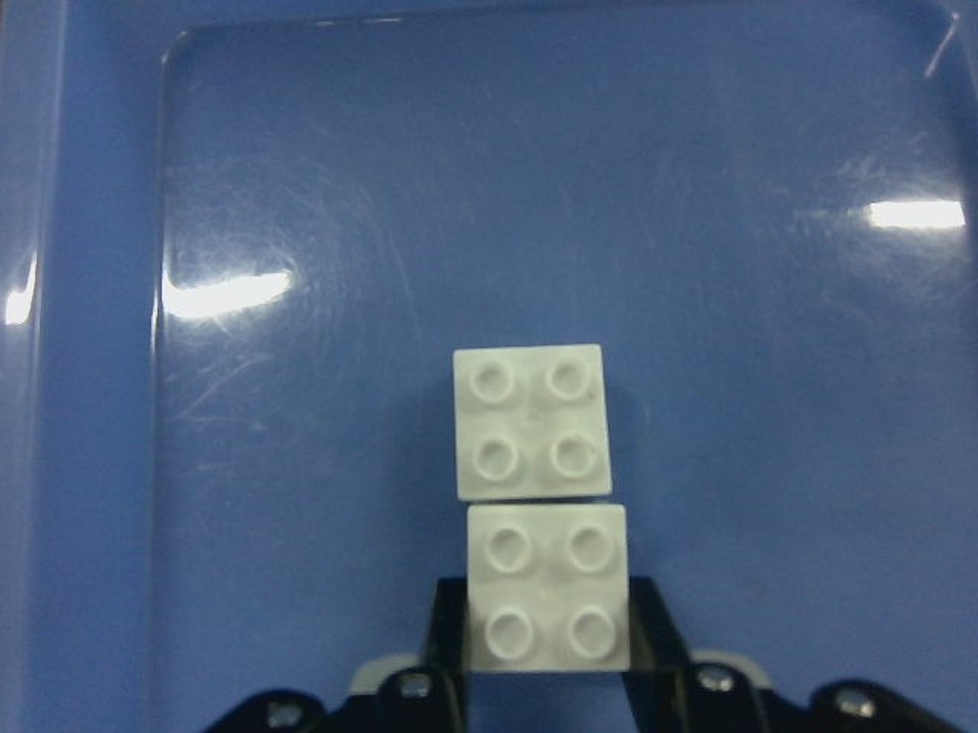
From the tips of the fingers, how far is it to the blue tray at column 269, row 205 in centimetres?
12.3 cm.

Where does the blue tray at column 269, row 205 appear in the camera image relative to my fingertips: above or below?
Above.

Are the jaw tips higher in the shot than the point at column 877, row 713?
Yes.

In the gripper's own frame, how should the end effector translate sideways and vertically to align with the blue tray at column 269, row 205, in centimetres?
Left 6.9 cm; up 9.8 cm.

